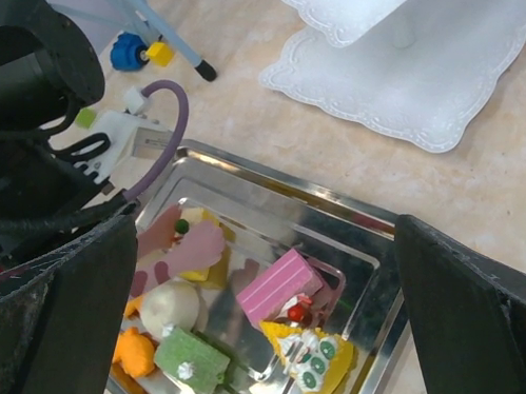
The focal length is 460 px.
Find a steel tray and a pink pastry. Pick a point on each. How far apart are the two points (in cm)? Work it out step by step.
Steel tray: pixel (281, 213), depth ≈ 45.0 cm
Pink pastry: pixel (291, 278), depth ≈ 37.7 cm
Offset across the image ≈ 4.7 cm
Depth offset = 45.0 - 37.7 = 7.3 cm
Distance = sqrt(offset across the image^2 + depth offset^2) = sqrt(4.7^2 + 7.3^2) = 8.7 cm
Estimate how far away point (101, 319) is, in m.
0.117
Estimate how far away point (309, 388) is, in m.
0.319
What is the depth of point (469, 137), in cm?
40.5
